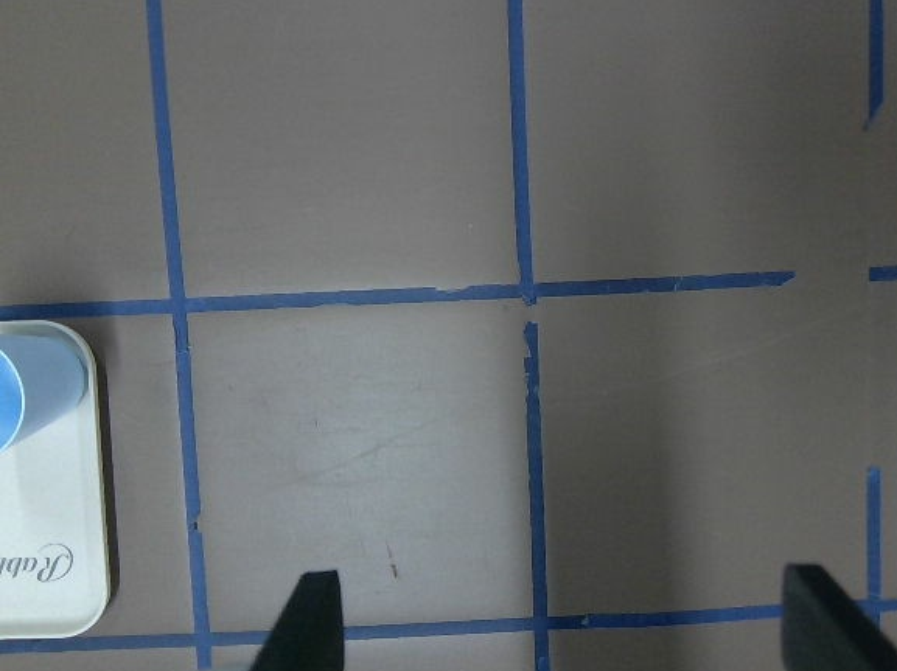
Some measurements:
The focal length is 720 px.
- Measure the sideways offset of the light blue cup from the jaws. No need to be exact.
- Left by 293 mm.
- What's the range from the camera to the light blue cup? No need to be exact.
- Approx. 437 mm.
